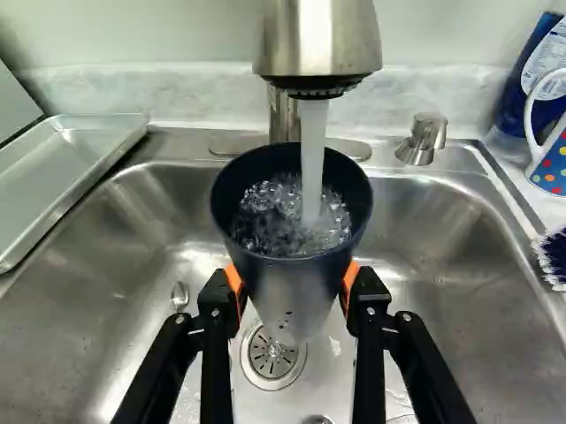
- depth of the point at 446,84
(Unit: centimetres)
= 31.7
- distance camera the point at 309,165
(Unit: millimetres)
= 111
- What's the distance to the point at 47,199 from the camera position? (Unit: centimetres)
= 28.7
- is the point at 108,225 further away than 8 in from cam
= Yes.
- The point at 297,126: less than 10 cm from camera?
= No.
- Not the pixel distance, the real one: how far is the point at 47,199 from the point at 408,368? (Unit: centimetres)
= 45.2
